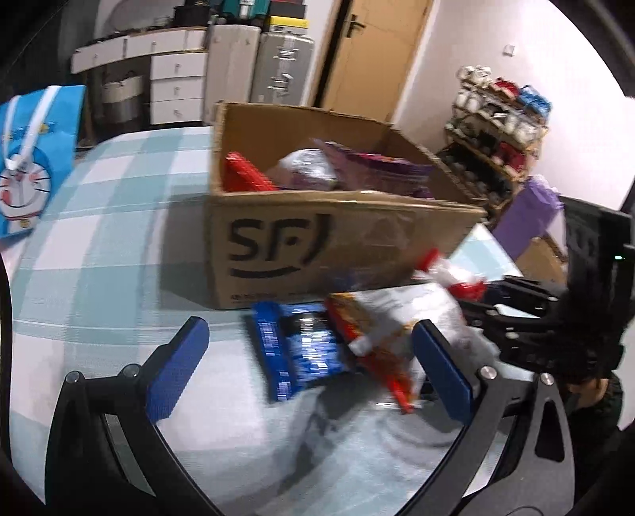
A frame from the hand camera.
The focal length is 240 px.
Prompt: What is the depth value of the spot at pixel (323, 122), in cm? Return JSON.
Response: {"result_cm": 29.1}

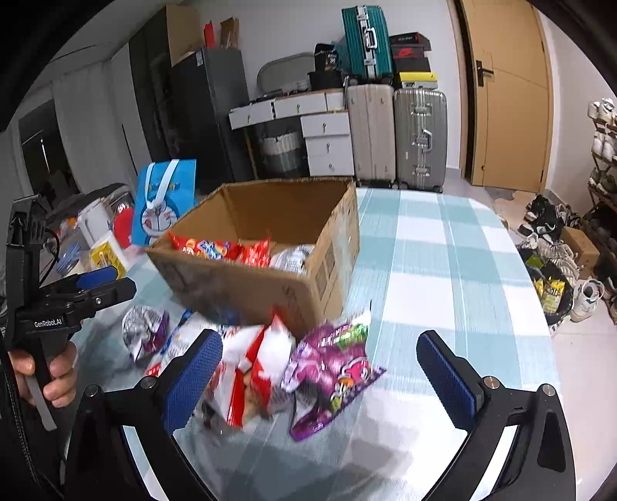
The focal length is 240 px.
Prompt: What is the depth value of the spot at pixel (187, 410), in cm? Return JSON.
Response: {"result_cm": 6.3}

